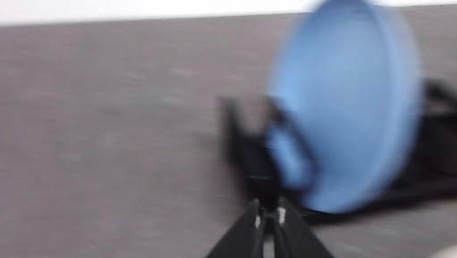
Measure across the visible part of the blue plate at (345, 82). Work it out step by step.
Physical size ≈ 18.4 cm
Edge pixels: (317, 210), (369, 2)
Apparent size = √((369 − 317)² + (210 − 2)²) = 214 px
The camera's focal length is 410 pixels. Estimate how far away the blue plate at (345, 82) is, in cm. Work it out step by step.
Depth = focal length × physical size ÷ apparent size = 410 × 18.4 ÷ 214 = 35.3 cm
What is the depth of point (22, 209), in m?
0.384
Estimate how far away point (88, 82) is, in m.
0.565
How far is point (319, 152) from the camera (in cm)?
41.0
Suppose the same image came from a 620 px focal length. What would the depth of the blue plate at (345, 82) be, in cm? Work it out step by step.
Depth = focal length × physical size ÷ apparent size = 620 × 18.4 ÷ 214 = 53.3 cm
